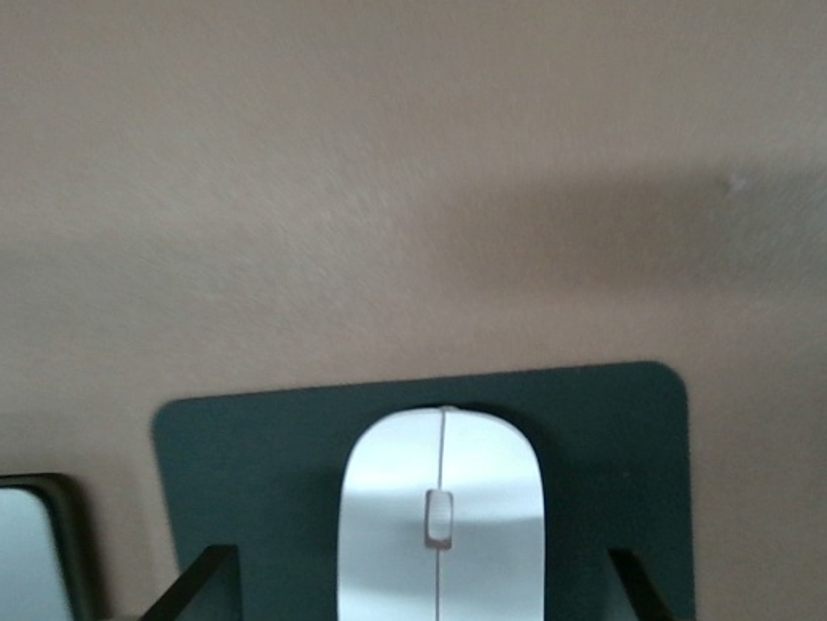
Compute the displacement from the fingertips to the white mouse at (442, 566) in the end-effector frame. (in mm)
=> 6mm right / 4mm up / 2mm forward
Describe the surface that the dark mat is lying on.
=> It is lying on a plain, light brown surface with a slight sheen.
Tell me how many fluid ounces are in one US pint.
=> There are 16 US fluid ounces in one US pint.
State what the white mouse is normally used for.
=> It is normally used to move a pointer and click on things on a computer screen.
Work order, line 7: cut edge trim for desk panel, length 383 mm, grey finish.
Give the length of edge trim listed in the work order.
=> 383 mm
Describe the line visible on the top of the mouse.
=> A thin, straight line runs down the middle, interrupted by the scroll wheel.
